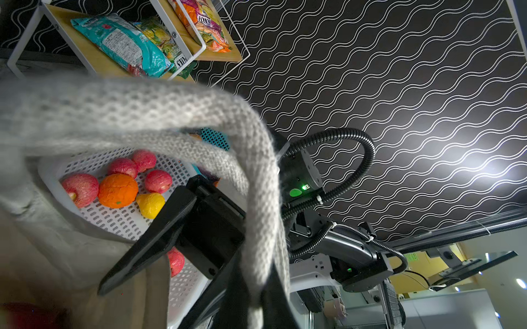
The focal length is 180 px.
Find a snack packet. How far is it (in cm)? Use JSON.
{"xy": [108, 31], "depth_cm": 29.9}
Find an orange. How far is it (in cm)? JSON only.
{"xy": [118, 187], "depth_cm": 36.8}
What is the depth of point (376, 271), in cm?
32.5
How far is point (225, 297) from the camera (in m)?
0.06
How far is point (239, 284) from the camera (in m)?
0.07
